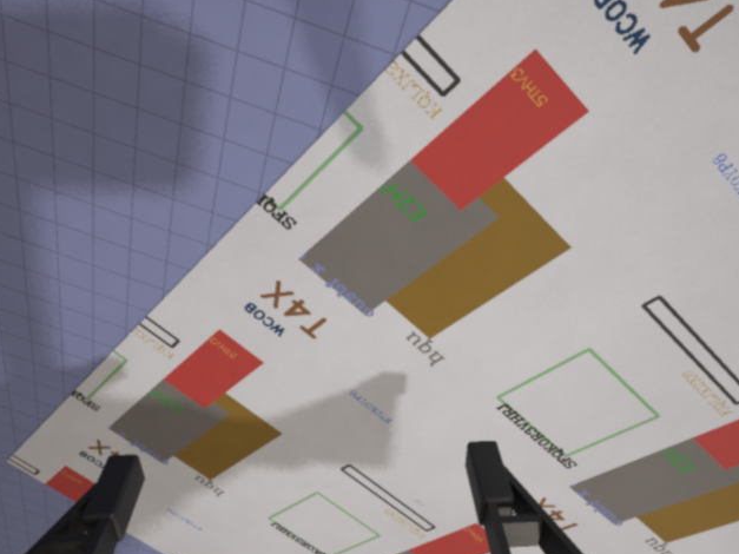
Q1. From the camera, how far is point (330, 262) (centimeters)?
A1. 13.3cm

Q2. Tell me the distance from the camera to point (733, 288). (Unit: centimeters)
A2. 11.9cm

Q3. What's the camera's distance to point (617, 498) (centimeters)?
A3. 16.3cm

